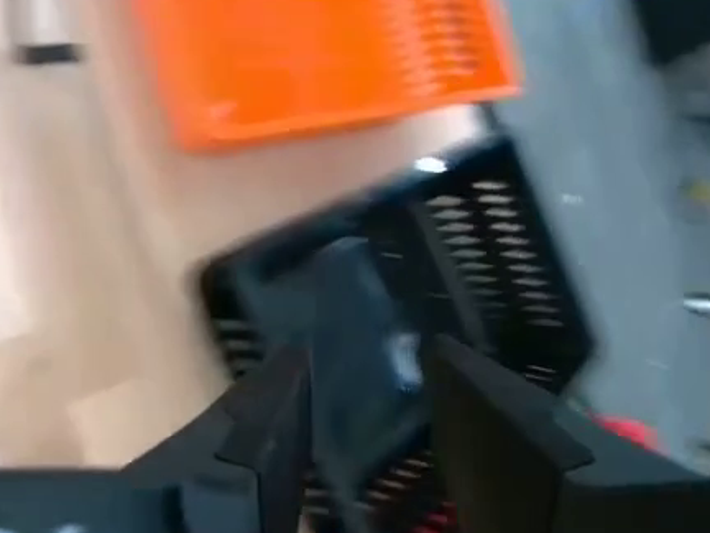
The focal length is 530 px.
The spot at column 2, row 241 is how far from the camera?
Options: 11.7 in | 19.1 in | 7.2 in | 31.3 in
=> 11.7 in
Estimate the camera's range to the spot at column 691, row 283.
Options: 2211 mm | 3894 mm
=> 2211 mm
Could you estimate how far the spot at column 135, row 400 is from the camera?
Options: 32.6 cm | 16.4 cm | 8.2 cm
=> 32.6 cm
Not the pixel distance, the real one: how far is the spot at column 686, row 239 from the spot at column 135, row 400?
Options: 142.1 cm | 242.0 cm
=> 242.0 cm
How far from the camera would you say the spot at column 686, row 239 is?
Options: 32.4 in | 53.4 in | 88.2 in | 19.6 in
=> 88.2 in
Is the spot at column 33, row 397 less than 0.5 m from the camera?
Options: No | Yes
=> Yes
